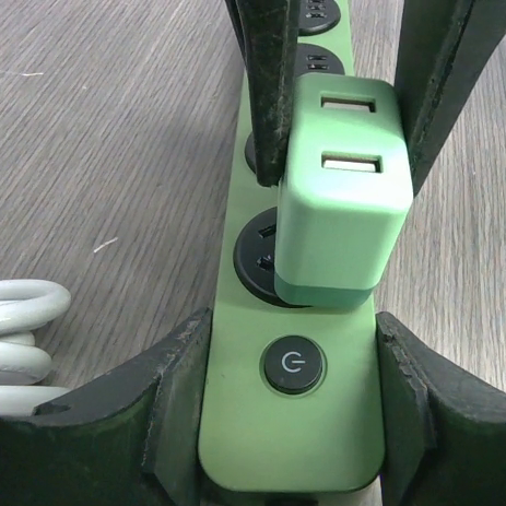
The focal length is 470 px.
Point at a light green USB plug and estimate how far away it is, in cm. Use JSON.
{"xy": [345, 185], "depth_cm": 9.5}
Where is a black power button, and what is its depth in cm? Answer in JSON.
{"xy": [291, 357], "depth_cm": 12.2}
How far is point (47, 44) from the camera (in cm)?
21.5
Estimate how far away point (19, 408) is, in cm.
10.9
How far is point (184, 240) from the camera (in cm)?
17.7
